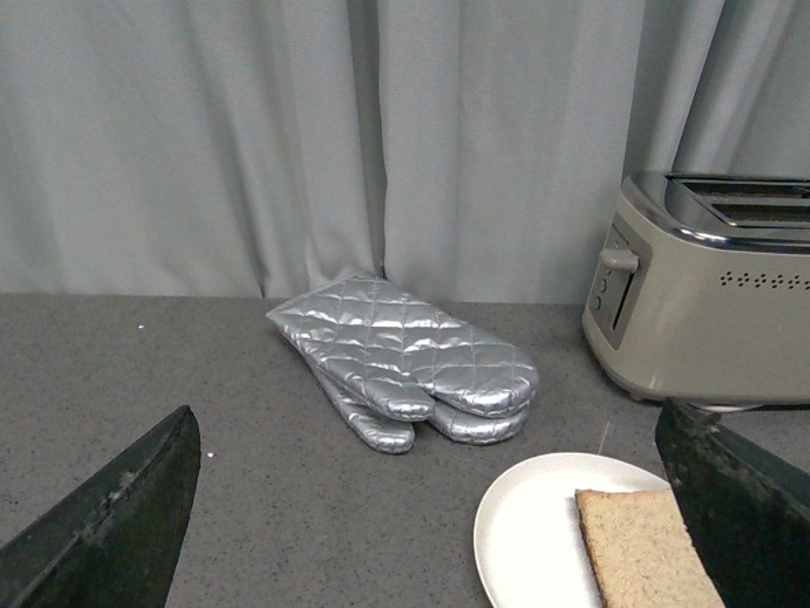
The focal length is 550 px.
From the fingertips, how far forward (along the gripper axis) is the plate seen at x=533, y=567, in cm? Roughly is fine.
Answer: roughly 17 cm
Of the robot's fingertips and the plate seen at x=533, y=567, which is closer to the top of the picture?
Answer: the robot's fingertips
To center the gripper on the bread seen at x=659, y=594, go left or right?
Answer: right
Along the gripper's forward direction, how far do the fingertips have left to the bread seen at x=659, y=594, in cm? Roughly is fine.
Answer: roughly 14 cm
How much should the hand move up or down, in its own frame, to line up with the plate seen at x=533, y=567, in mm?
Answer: 279 mm down
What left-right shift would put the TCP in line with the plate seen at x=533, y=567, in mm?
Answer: 106 mm to the right
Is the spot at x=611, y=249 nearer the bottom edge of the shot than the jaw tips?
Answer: no
